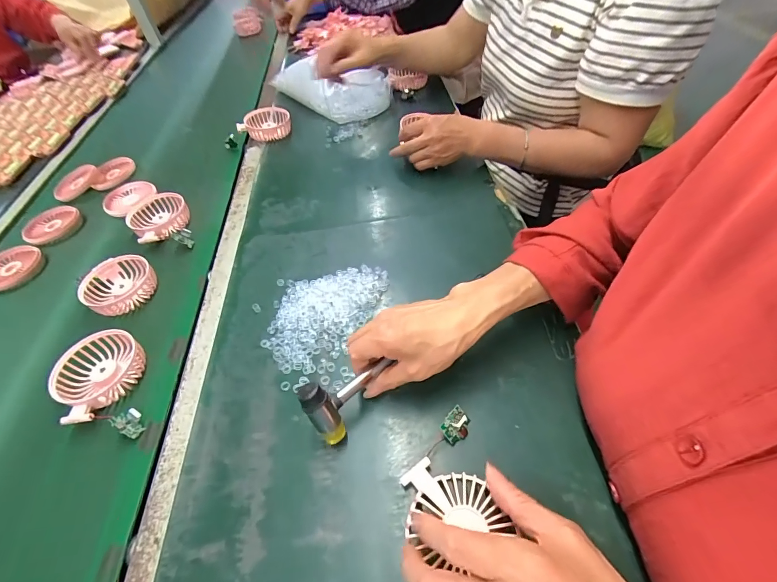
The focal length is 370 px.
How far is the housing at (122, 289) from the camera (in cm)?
50.8
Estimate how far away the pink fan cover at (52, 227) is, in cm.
63.3
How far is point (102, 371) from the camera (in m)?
0.400
